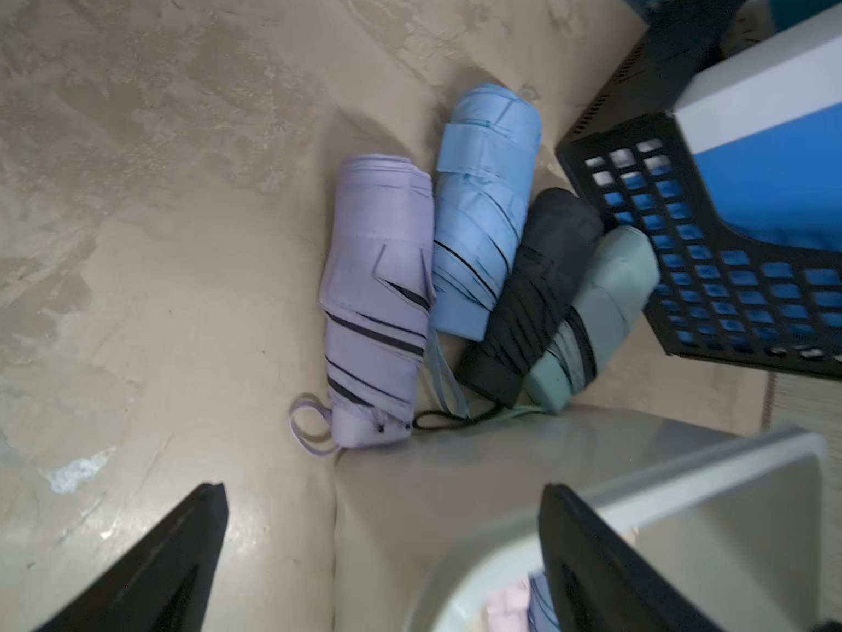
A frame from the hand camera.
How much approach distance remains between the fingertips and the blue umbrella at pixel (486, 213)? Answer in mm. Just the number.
168
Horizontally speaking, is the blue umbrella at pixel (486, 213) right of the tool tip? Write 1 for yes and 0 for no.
1
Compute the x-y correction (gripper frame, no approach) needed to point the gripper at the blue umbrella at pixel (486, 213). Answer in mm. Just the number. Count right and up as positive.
(64, 25)
